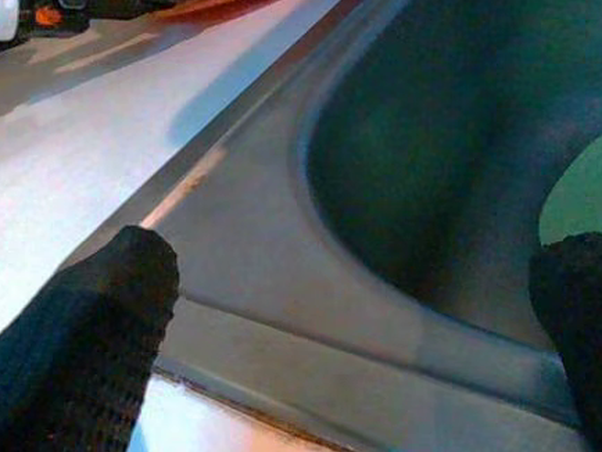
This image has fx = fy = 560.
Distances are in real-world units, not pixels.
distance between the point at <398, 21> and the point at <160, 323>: 23.3 centimetres
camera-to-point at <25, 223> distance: 22.7 centimetres
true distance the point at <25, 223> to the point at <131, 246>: 15.9 centimetres
